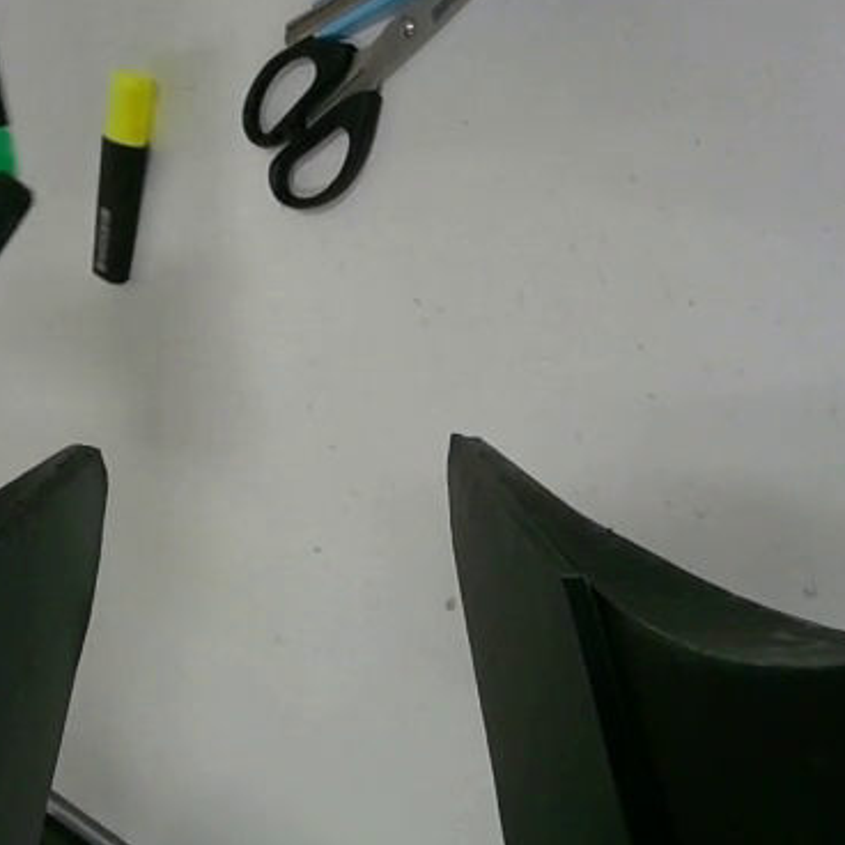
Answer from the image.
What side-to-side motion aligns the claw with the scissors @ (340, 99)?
That's 1.9 cm to the right.
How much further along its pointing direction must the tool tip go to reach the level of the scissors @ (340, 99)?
About 21.3 cm, forward only.
